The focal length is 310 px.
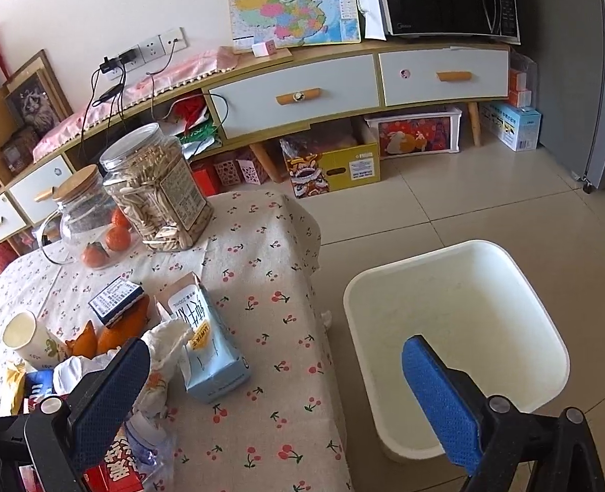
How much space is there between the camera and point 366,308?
1.224ft

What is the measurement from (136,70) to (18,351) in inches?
41.91

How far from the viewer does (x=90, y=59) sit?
0.807m

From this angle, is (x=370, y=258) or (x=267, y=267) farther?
(x=370, y=258)

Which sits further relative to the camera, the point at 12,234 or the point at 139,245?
the point at 12,234

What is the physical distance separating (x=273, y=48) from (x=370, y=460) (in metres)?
1.022

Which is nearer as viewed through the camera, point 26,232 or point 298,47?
point 298,47

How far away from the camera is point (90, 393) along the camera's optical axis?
0.065 m

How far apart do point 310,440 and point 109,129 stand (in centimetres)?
100.8

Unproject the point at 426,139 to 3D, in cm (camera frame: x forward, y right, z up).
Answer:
(94.9, 42.3, 35.7)

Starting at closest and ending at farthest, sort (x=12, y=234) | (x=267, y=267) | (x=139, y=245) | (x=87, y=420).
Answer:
(x=87, y=420)
(x=267, y=267)
(x=139, y=245)
(x=12, y=234)

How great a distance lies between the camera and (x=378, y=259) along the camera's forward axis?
71.4 cm

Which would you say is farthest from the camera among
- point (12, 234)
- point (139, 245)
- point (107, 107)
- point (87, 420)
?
point (12, 234)

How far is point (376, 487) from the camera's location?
1.237 ft

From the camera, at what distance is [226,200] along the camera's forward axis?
0.433 meters

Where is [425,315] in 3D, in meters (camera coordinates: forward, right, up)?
(0.419, 0.180, -0.099)

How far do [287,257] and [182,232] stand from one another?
0.136 metres

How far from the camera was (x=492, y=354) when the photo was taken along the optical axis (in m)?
0.380

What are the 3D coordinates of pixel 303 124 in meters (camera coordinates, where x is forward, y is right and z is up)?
(0.857, 0.007, 0.352)

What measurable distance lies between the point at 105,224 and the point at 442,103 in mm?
955

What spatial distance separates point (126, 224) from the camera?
1.344 ft

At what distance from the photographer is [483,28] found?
0.617 meters

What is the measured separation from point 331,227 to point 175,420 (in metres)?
0.662
